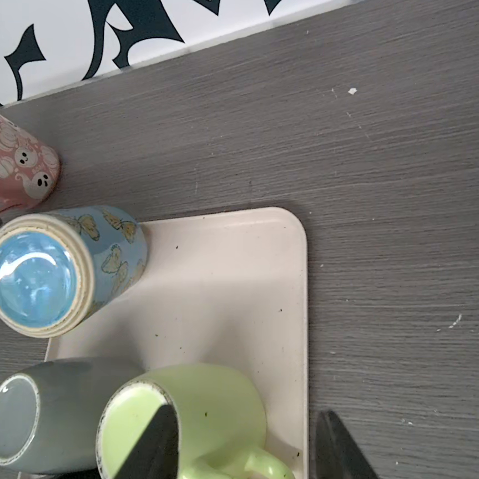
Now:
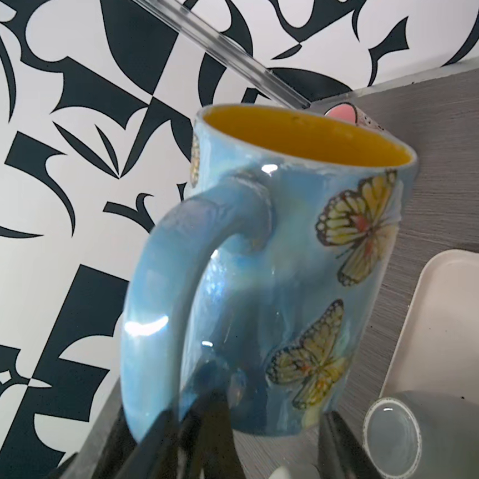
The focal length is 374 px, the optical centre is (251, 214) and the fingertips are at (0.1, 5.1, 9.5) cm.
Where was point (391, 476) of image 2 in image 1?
[10, 458]
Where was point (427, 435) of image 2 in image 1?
[47, 392]
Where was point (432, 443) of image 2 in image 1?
[52, 396]
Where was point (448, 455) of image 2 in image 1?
[74, 404]
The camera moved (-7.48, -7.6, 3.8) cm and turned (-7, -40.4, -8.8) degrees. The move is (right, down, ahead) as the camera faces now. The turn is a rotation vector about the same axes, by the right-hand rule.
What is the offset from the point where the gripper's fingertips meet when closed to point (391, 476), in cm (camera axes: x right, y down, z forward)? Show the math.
In image 1: (10, 458)
Lens distortion: small
Corrected for the turn = (10, 458) rotated by (7, 40.4, 8.8) degrees = (282, 350)
Parallax in y = 350 - 476 = -126 px
Pixels from centre = 350 - 214 = 136 px
Depth = (focal length * move down - pixels from centre * move ahead) / parallax = (374 * (-7.6) - 136 * 3.8) / (-126) = (-2842.4 - 516.8) / (-126) = -3359.2 / (-126) = 26.7 cm
Right of the camera: about 10.1 cm
Down from the camera: about 17.5 cm
Offset = (right, down, depth) - fingertips = (10.1, 17.5, 26.7) - (0.1, 5.1, 9.5) = (10.0, 12.4, 17.2) cm
Is that point where the fingertips would close? no
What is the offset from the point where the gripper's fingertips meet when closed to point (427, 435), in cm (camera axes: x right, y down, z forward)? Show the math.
In image 1: (47, 392)
Lens distortion: small
Corrected for the turn = (47, 392) rotated by (7, 40.4, 8.8) degrees = (313, 312)
Parallax in y = 312 - 435 = -123 px
Pixels from centre = 312 - 214 = 98 px
Depth = (focal length * move down - pixels from centre * move ahead) / parallax = (374 * (-7.6) - 98 * 3.8) / (-123) = (-2842.4 - 372.4) / (-123) = -3214.8 / (-123) = 26.1 cm
Right of the camera: about 12.4 cm
Down from the camera: about 14.4 cm
Offset = (right, down, depth) - fingertips = (12.4, 14.4, 26.1) - (0.1, 5.1, 9.5) = (12.3, 9.3, 16.6) cm
Is that point where the fingertips would close? no
